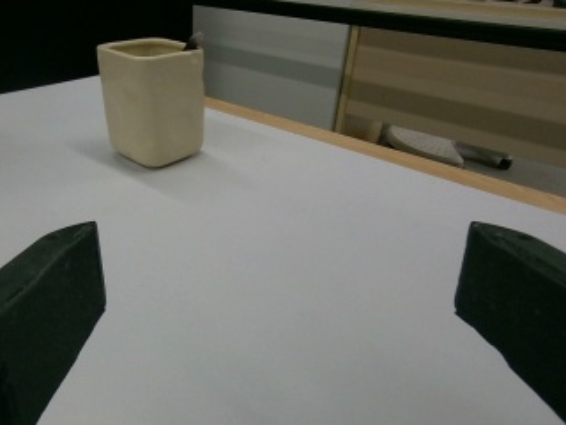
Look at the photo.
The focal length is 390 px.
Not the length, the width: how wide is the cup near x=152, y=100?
About 9.7 centimeters
